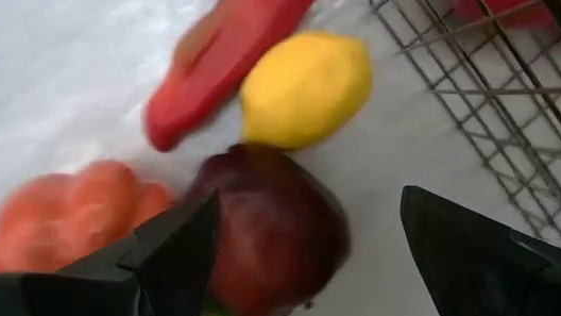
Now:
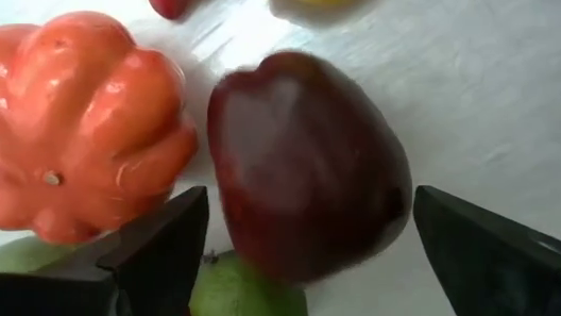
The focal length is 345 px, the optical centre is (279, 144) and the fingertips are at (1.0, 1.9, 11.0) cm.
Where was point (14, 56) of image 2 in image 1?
[57, 200]
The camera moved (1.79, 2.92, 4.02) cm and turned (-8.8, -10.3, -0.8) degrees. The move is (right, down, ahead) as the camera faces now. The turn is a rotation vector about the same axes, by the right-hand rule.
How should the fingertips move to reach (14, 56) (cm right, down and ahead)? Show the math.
Match in image 1: (57, 200)
Lens distortion: small
Without the rotation = (57, 200) rotated by (8.8, 10.3, 0.8) degrees = (138, 141)
Disparity in x = 138 - 14 = 124 px
Pixels from centre = 138 - 279 = -141 px
Depth = (focal length * move right - pixels from centre * move ahead) / disparity = (345 * 1.79 - (-141) * 4.02) / 124 = (617.55 - (-566.82)) / 124 = 1184.37 / 124 = 9.6 cm
Right of the camera = (x - centre x) * depth / focal length = (14 - 279) * 9.6 / 345 = -7.4 cm
Down from the camera = (y - centre y) * depth / focal length = (56 - 144) * 9.6 / 345 = -2.4 cm
From the fingertips = (right, down, depth) - fingertips = (-7.4, -2.4, 9.6) - (1.0, 1.9, 11.0) = (-8.4, -4.3, -1.4) cm
Between the fingers? no
